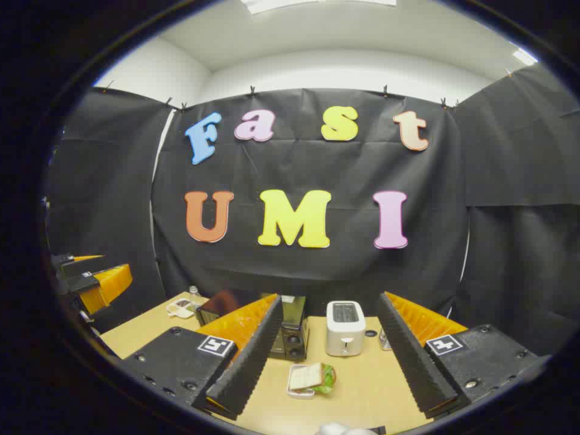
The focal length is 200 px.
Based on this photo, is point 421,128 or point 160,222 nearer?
point 421,128

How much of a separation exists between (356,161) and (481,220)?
0.708 metres

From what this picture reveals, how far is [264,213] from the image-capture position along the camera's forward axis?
3.097 ft

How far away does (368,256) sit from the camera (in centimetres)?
81.8

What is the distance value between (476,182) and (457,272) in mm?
540

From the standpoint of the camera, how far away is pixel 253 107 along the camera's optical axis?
96.9 centimetres

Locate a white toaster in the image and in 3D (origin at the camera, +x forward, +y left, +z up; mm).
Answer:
[345, 328], at (449, -142, -356)

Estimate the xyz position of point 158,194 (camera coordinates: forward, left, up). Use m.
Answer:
(1.053, 0.873, 0.169)

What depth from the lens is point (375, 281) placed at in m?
0.810

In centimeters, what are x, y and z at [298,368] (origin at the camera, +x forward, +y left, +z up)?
(40.2, 0.2, -49.8)

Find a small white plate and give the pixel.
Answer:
[302,395]

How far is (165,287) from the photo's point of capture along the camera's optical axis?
1.041 m

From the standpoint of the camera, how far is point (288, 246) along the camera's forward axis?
91.3cm

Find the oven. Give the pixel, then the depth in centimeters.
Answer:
[290,329], 44.9 centimeters

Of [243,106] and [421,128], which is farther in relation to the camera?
[243,106]

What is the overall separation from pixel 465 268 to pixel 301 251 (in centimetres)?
86.5

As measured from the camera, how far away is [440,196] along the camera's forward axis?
74.0 centimetres

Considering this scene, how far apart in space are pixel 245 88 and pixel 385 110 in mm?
910

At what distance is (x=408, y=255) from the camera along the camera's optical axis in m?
0.778

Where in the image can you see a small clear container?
(194,291)

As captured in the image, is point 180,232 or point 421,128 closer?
point 421,128
